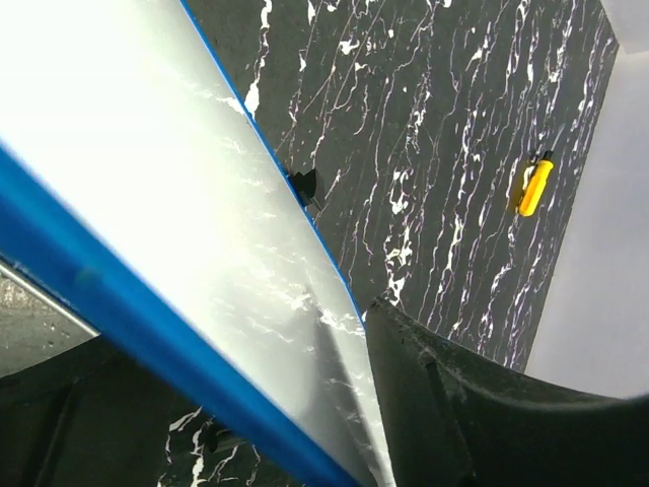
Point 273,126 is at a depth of 11.5 inches.
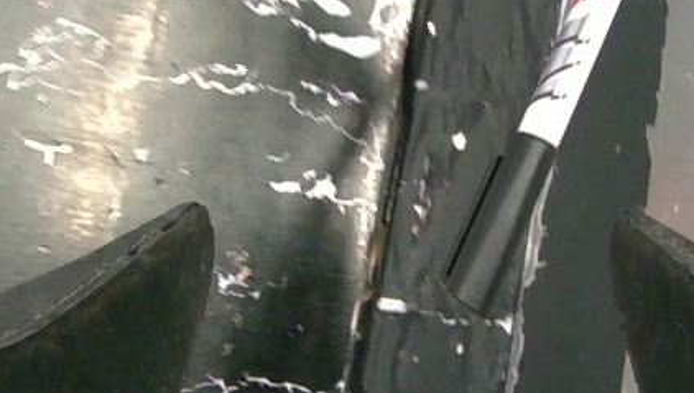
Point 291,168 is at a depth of 11.8 inches.
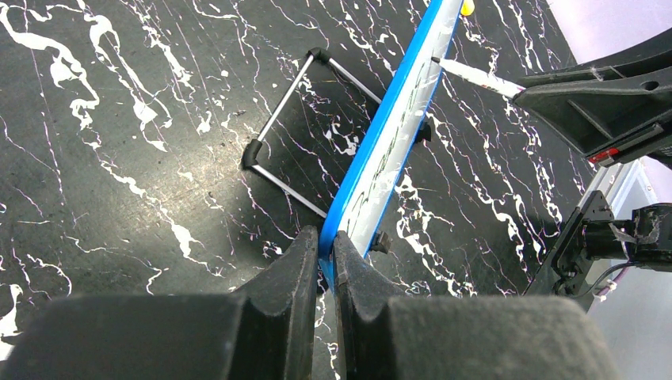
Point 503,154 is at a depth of 19.5 inches.
